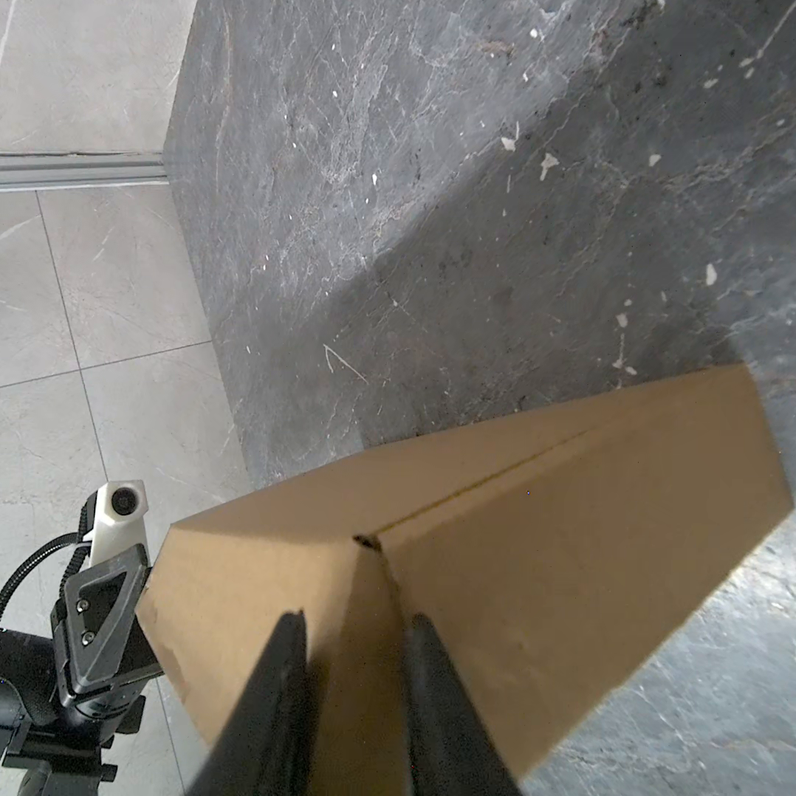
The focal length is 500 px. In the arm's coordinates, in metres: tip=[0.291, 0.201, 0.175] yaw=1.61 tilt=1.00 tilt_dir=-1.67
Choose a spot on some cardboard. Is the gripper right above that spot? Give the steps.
Cardboard: at (559, 526)
Going straight down, the gripper lands at: (354, 638)
Error right in the image ≈ 0.004 m
Error up in the image ≈ 0.004 m
Image right, in the arm's axes = (cos(yaw), sin(yaw)) = (cos(1.61), sin(1.61)) = (-0.039, 0.999)
Image up, in the arm's axes = (-sin(yaw), cos(yaw)) = (-0.999, -0.039)
Move = error right * image right + error up * image up = 0.004 * (-0.039, 0.999) + 0.004 * (-0.999, -0.039) = (-0.004, 0.004) m
Goal = tip + move = (0.291, 0.201) + (-0.004, 0.004) = (0.287, 0.205) m
Length of the move = sqrt((-0.004)^2 + 0.004^2) = 0.006 m
Lined up (within 0.02 m)? 0.006 < 0.02, so yes
